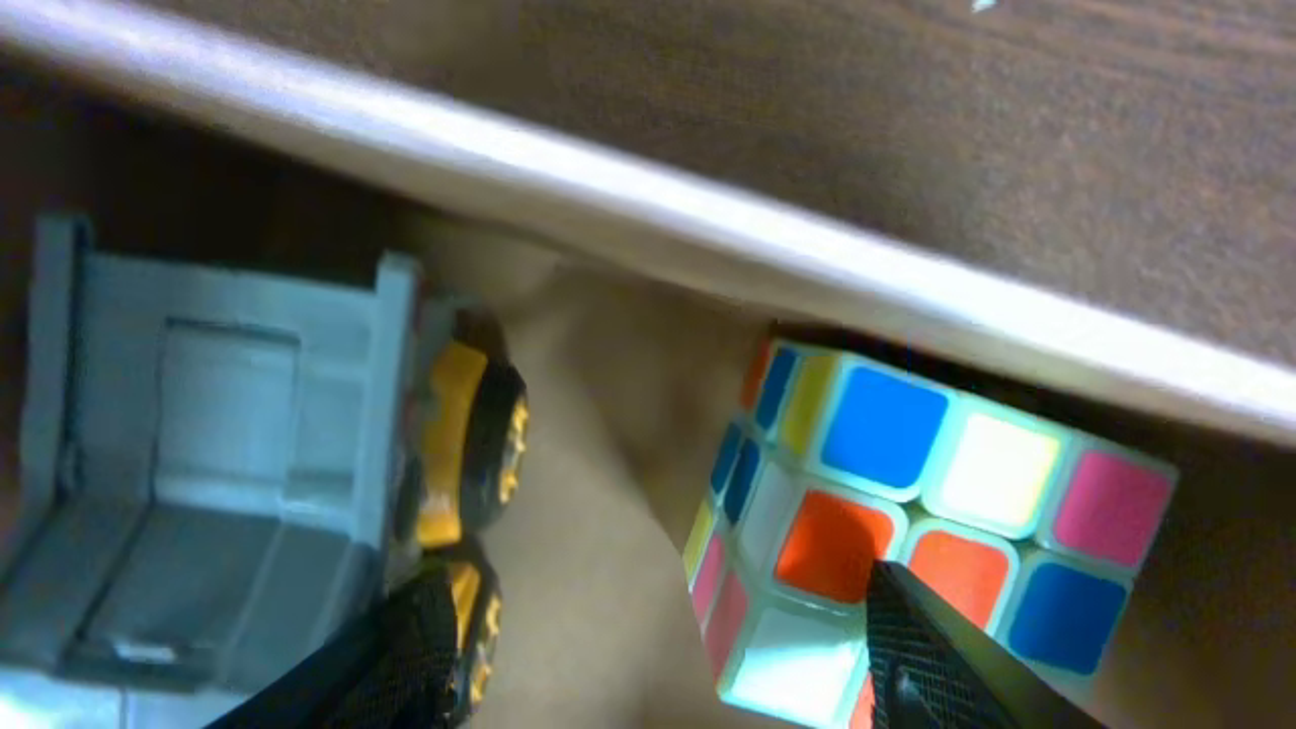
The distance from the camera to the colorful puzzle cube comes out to 11 cm.
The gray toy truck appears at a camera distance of 10 cm.
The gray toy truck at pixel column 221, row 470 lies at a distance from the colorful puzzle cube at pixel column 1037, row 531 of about 13 cm.
